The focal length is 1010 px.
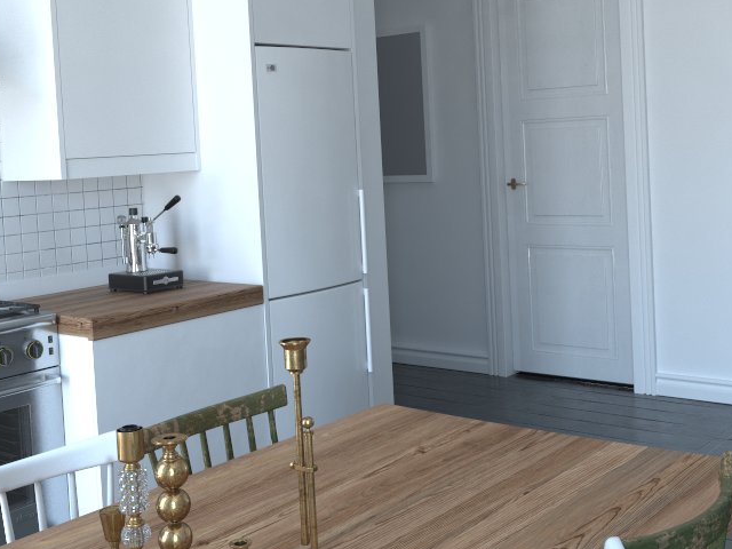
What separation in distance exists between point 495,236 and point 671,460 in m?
3.77

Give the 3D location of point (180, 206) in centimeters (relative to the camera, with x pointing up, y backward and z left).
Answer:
(28, -418, 77)

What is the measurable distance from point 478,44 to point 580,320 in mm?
1687

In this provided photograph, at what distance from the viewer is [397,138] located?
6.22 metres

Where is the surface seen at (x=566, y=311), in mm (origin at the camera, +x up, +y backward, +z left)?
(-208, -5712, -1136)

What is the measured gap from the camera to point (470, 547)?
1761 mm

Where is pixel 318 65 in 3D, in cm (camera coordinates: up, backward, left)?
(85, -407, 19)

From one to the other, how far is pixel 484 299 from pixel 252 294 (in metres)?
2.40

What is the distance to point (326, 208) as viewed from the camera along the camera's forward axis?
13.6 ft

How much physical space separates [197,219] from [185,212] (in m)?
0.07

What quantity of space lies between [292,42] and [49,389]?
1.61 m

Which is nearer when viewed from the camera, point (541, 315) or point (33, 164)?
point (33, 164)

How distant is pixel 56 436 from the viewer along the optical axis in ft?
11.4

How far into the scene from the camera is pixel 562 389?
5589 millimetres

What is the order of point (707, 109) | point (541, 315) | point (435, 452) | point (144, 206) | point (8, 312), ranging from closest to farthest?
point (435, 452) → point (8, 312) → point (144, 206) → point (707, 109) → point (541, 315)

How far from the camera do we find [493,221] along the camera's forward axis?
584 centimetres

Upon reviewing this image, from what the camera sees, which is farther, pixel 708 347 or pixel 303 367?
pixel 708 347

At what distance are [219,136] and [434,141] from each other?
2.33 m

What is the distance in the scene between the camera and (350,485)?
2.10 meters

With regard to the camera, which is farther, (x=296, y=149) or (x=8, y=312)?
(x=296, y=149)

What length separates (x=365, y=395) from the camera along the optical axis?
4431 mm

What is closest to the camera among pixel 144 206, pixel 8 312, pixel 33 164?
pixel 8 312

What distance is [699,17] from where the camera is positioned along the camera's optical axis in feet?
16.2
